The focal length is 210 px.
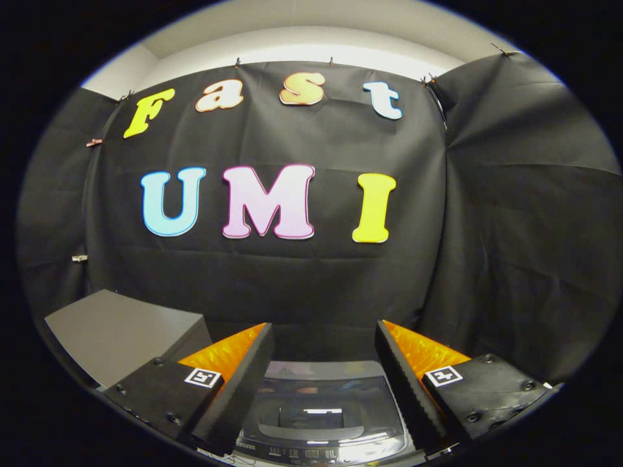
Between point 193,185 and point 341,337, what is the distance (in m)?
0.97

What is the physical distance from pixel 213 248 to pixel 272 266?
0.25m

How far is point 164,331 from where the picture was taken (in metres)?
0.29

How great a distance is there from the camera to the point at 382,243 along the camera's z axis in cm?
81.1

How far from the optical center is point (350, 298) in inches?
32.21

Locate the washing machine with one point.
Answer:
(322, 415)

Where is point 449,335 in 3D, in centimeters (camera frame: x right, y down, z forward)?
(56.1, 47.9, 63.9)

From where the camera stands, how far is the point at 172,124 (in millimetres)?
699

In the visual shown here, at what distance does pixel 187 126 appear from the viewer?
0.71 metres

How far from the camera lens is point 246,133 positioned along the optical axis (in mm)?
749

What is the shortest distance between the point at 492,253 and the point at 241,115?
115.6 centimetres

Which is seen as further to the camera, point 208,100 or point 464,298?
point 208,100

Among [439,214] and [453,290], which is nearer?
[453,290]

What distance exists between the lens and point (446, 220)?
0.78m

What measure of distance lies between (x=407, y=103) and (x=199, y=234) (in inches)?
46.04

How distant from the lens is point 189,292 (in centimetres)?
78.0

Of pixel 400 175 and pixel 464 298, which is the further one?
pixel 400 175

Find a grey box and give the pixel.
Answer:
[114,331]

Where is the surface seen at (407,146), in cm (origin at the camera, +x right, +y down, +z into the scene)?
(40.8, -44.1, 79.0)
